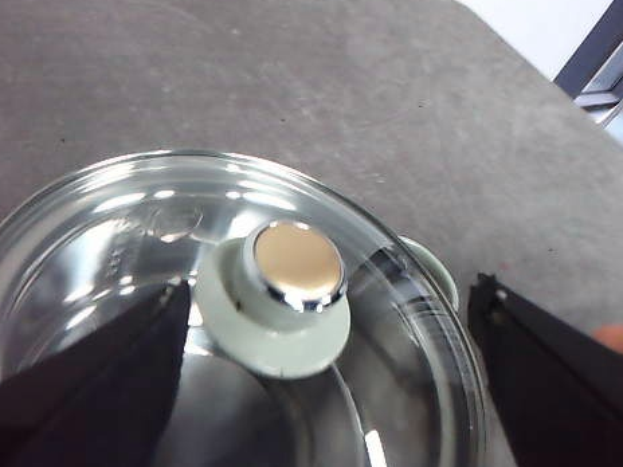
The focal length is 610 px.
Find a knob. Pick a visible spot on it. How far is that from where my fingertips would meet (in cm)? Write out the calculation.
Where the fingertips would meet: pixel (332, 297), depth ≈ 13.3 cm
Knob: pixel (285, 279), depth ≈ 24.4 cm
Ahead = object depth - fingertip depth = 24.4 - 13.3 = 11.1 cm
Right of the fingertips ≈ -1.9 cm
Down from the fingertips ≈ 1.5 cm
Distance = √(ahead² + right² + down²) = √(11.1² + (-1.9)² + 1.5²) = 11.4 cm
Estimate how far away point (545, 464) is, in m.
0.098
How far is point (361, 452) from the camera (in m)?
0.337
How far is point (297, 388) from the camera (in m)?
0.360
